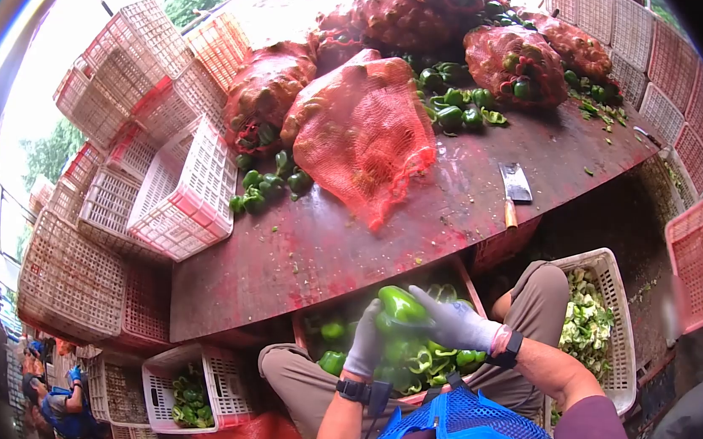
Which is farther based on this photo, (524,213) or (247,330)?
(247,330)

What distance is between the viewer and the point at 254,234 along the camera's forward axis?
835 mm

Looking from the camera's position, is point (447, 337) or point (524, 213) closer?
point (447, 337)

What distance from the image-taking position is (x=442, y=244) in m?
0.62

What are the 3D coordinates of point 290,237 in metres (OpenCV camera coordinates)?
(-0.187, 0.053, 0.789)

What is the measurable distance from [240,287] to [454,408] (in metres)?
0.69

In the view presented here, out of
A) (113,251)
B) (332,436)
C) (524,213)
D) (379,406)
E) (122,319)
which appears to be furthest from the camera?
(113,251)

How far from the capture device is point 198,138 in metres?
0.83

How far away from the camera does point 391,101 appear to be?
0.71 m

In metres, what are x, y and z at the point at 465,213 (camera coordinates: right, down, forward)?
(0.304, -0.020, 0.649)

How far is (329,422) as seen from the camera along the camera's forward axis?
0.34m

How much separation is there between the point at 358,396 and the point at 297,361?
19.9cm

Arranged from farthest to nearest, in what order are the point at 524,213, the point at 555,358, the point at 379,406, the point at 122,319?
the point at 122,319
the point at 524,213
the point at 379,406
the point at 555,358

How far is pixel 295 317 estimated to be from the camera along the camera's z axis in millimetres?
710

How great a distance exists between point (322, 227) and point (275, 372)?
1.419 feet

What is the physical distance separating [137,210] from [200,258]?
0.34m

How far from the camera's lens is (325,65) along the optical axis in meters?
1.18

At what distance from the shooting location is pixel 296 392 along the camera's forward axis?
453mm

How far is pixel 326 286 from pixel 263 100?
700mm

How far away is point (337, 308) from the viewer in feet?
2.43

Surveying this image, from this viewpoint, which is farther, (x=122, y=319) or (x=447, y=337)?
(x=122, y=319)

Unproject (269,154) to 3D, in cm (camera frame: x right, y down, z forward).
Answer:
(-34.2, -28.0, 103.7)

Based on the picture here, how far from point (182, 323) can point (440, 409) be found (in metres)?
0.88
